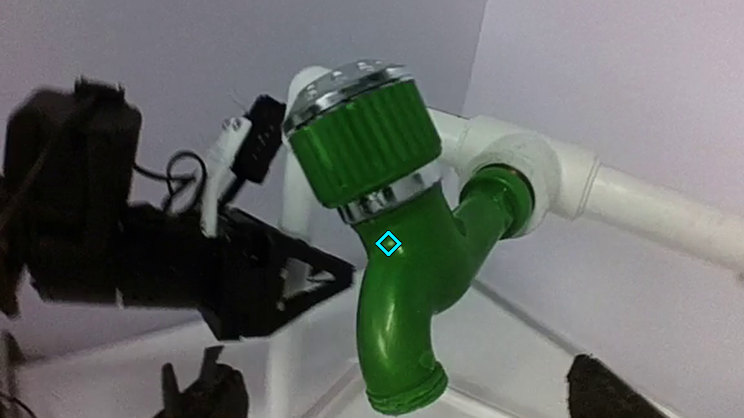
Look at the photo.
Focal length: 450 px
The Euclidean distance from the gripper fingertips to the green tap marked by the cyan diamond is 5.2 cm.
